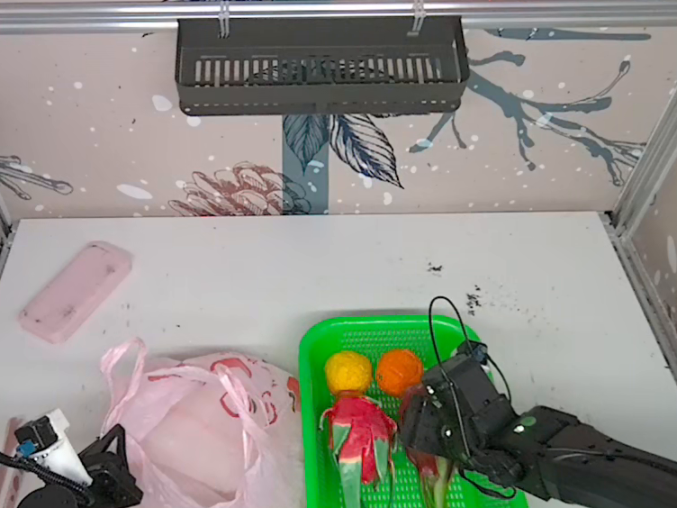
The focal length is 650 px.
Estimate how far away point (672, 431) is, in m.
0.970
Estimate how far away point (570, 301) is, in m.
1.124
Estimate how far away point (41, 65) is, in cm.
105.0
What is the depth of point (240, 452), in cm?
75.3
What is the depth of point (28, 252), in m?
1.218
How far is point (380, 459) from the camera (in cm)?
84.8
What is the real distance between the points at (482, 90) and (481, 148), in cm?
12.3
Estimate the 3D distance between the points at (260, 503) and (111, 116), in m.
0.695
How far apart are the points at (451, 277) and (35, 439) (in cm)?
75.7
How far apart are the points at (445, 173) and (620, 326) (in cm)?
40.5
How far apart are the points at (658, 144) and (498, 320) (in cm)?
42.4
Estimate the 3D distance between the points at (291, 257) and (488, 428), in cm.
58.9
